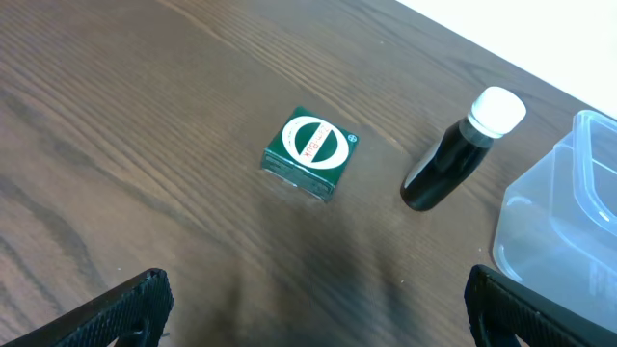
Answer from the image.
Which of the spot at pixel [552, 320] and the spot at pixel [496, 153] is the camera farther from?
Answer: the spot at pixel [496, 153]
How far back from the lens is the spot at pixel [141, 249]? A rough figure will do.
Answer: 20 centimetres
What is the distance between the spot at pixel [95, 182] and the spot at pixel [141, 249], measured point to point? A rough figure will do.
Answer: 6 centimetres
